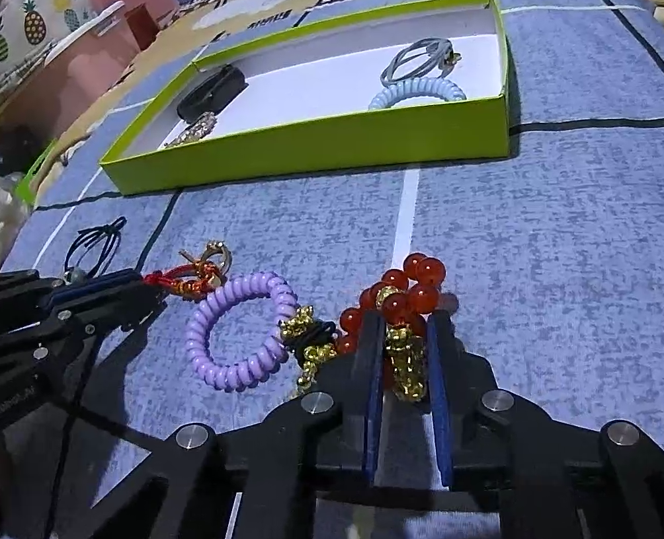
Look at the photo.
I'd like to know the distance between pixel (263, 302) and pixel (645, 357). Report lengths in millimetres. Roughly 147 millimetres.
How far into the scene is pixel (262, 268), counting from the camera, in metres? Roughly 0.184 metres.
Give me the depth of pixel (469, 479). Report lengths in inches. Roughly 2.6 inches.
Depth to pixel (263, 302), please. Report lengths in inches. Roughly 6.8 inches.
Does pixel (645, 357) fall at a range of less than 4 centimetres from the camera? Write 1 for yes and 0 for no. 0
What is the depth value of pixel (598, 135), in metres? Roughly 0.153 metres.
